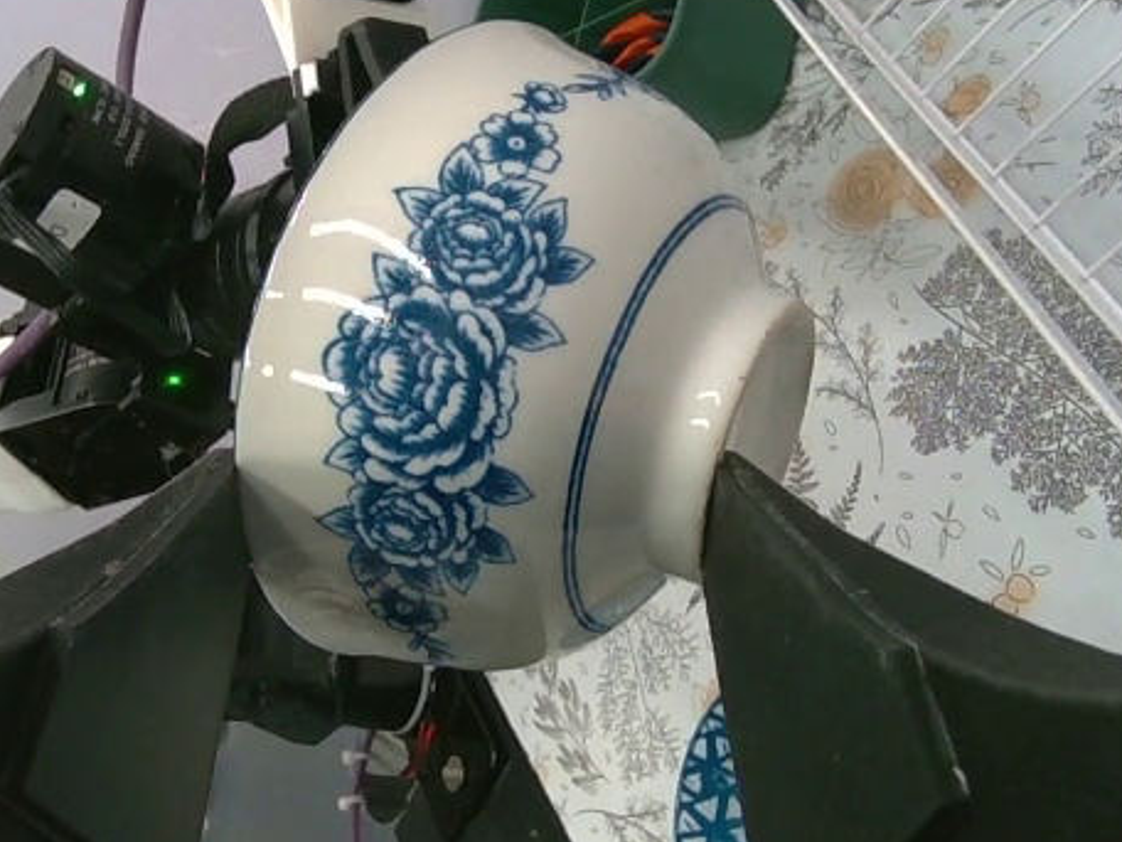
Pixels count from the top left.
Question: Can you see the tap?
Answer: no

Question: Depth to the blue patterned bowl located at (712, 840), please. Round it.
Answer: The blue patterned bowl located at (712, 840) sits about 32 cm away.

